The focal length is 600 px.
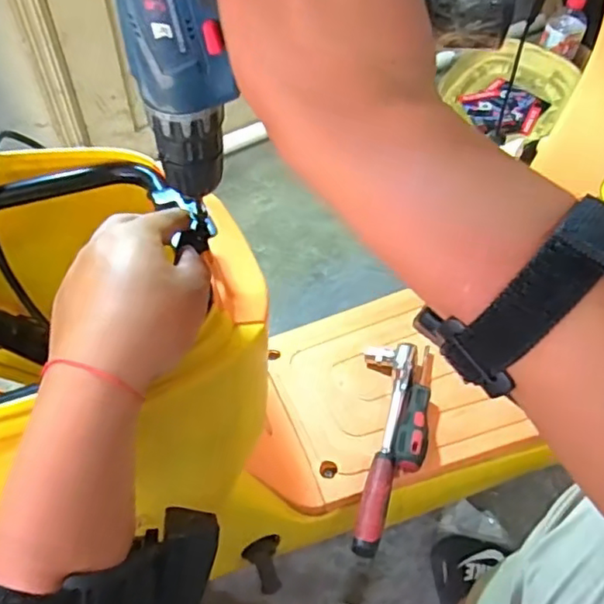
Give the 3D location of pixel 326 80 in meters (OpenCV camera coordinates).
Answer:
(0.010, -0.089, 0.238)

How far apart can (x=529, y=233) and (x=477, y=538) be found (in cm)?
73.3

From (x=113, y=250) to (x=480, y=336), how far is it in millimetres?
210

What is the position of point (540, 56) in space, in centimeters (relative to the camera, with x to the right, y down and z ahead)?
(59.5, -61.2, 146.5)

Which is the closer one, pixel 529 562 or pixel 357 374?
pixel 529 562

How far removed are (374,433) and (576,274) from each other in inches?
19.93

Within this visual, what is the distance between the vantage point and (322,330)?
762 mm

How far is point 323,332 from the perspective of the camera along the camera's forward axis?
760 mm

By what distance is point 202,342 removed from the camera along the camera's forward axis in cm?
37.9

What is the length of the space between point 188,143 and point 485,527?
2.337 feet

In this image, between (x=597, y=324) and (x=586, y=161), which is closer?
(x=597, y=324)

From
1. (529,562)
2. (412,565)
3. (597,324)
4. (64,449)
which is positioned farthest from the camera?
(412,565)

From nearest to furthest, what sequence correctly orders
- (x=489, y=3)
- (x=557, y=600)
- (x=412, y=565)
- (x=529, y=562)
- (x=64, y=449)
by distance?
(x=489, y=3) → (x=64, y=449) → (x=557, y=600) → (x=529, y=562) → (x=412, y=565)

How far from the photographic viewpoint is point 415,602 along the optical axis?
2.684 feet

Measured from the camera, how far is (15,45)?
3.131 ft

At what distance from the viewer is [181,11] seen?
28.6 cm

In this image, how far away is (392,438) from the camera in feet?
2.13

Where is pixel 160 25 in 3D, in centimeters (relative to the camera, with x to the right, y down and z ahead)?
(-6.9, -13.4, 29.0)

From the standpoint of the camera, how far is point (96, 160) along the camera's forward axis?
19.44 inches

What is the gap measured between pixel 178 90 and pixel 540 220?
20.5 cm

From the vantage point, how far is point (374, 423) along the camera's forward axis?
687mm

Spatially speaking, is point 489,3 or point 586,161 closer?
point 489,3
